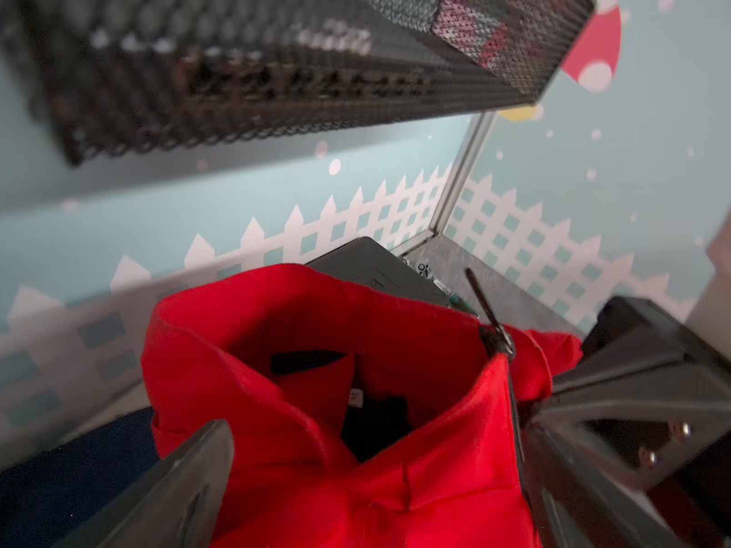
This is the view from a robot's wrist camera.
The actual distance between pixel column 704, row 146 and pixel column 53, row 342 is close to 0.830 m.
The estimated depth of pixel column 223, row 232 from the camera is 0.329 m.
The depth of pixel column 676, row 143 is 0.463 m.
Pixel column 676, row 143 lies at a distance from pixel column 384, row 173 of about 0.463 m.
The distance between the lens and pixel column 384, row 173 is 0.500 m.
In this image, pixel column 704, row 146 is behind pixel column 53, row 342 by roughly 0.182 m.
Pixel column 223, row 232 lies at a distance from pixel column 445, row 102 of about 0.257 m.
